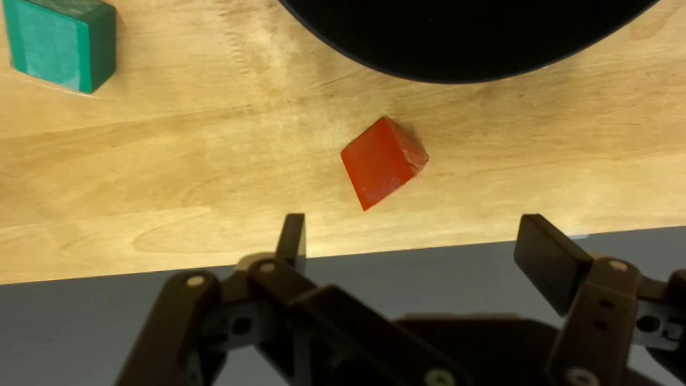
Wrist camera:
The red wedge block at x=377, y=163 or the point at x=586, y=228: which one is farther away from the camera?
The point at x=586, y=228.

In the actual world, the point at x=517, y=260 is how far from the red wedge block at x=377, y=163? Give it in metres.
Approx. 0.10 m.

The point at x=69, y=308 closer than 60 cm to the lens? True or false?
True.

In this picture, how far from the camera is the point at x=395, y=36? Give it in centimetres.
Approx. 17 cm.

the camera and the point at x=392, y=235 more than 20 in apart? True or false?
False.

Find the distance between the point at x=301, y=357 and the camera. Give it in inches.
Approx. 4 in.

